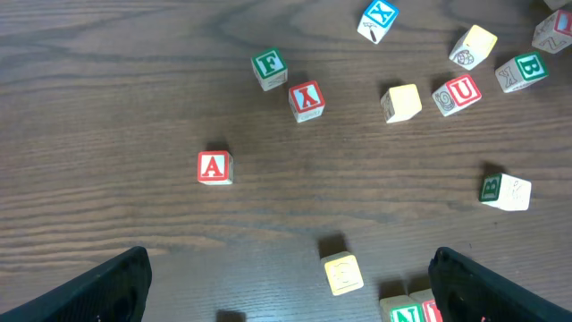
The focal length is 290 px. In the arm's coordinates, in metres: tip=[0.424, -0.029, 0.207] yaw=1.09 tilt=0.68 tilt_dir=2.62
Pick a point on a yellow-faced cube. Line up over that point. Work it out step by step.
Yellow-faced cube: pixel (340, 263)
Going straight down, the gripper lands at: (280, 238)
Offset right in the image ≈ 0.056 m
Offset up in the image ≈ -0.021 m
Image right, in the arm's axes = (cos(yaw), sin(yaw)) = (cos(1.09), sin(1.09)) = (0.462, 0.887)
Image up, in the arm's axes = (-sin(yaw), cos(yaw)) = (-0.887, 0.462)
Move = offset right * image right + offset up * image up = 0.056 * (0.462, 0.887) + (-0.021) * (-0.887, 0.462) = (0.044, 0.040) m
New position = tip + move = (0.424, -0.029) + (0.044, 0.040) = (0.468, 0.011) m
Distance to move = sqrt(0.044^2 + 0.040^2) = 0.059 m
Lined up to begin with (within 0.02 m)? 0.059 >= 0.02, so no
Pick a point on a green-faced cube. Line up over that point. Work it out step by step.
Green-faced cube: pixel (269, 63)
Going straight down, the gripper lands at: (280, 238)
Offset right in the image ≈ -0.015 m
Offset up in the image ≈ 0.180 m
Image right, in the arm's axes = (cos(yaw), sin(yaw)) = (cos(1.09), sin(1.09)) = (0.462, 0.887)
Image up, in the arm's axes = (-sin(yaw), cos(yaw)) = (-0.887, 0.462)
Move = offset right * image right + offset up * image up = -0.015 * (0.462, 0.887) + 0.180 * (-0.887, 0.462) = (-0.167, 0.070) m
New position = tip + move = (0.424, -0.029) + (-0.167, 0.070) = (0.257, 0.041) m
Distance to move = sqrt((-0.167)^2 + 0.070^2) = 0.181 m
Lined up to begin with (within 0.02 m)? 0.181 >= 0.02, so no
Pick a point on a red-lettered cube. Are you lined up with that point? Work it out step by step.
Red-lettered cube: pixel (215, 170)
Going straight down, the gripper lands at: (280, 238)
Offset right in the image ≈ -0.064 m
Offset up in the image ≈ 0.065 m
Image right, in the arm's axes = (cos(yaw), sin(yaw)) = (cos(1.09), sin(1.09)) = (0.462, 0.887)
Image up, in the arm's axes = (-sin(yaw), cos(yaw)) = (-0.887, 0.462)
Move = offset right * image right + offset up * image up = -0.064 * (0.462, 0.887) + 0.065 * (-0.887, 0.462) = (-0.087, -0.027) m
New position = tip + move = (0.424, -0.029) + (-0.087, -0.027) = (0.337, -0.056) m
Distance to move = sqrt((-0.087)^2 + (-0.027)^2) = 0.091 m
Lined up (within 0.02 m)? 0.091 >= 0.02, so no
